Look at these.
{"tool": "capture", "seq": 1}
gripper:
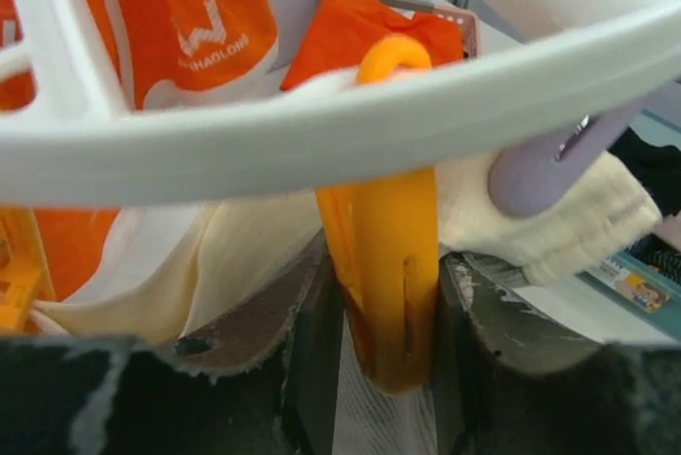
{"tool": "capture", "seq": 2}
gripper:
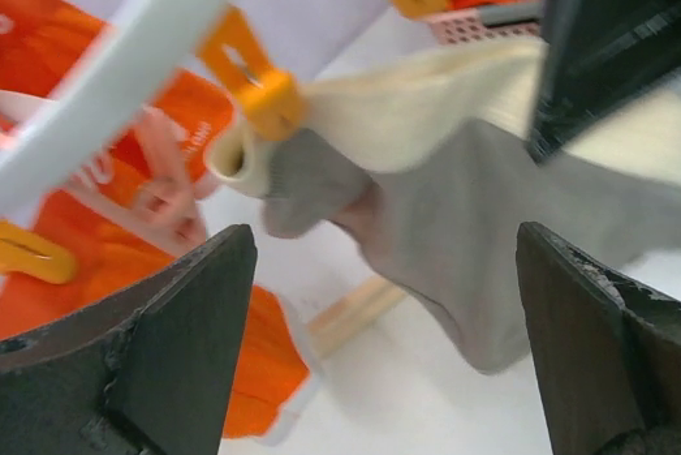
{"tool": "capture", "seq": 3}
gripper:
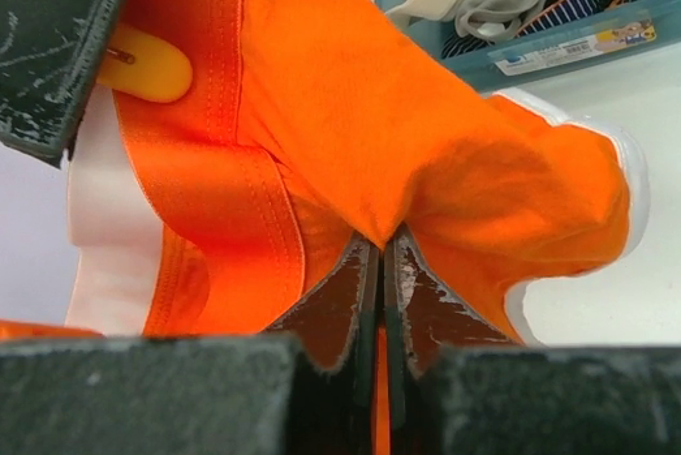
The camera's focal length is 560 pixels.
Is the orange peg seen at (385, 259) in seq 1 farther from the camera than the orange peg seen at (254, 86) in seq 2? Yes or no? No
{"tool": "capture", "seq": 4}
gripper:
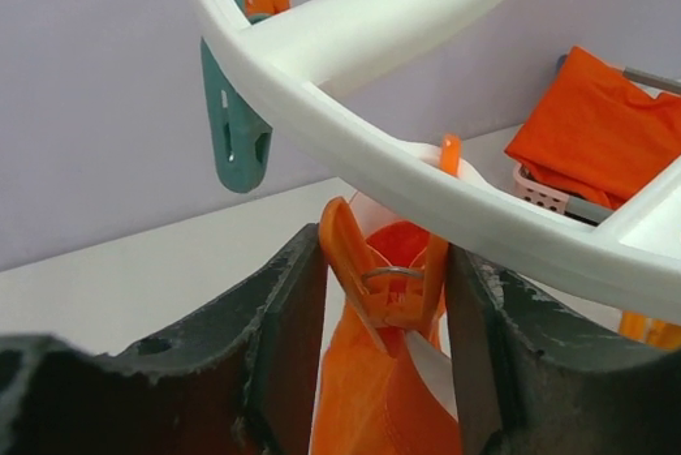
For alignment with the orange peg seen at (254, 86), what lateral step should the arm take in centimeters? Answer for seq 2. left: 3.7
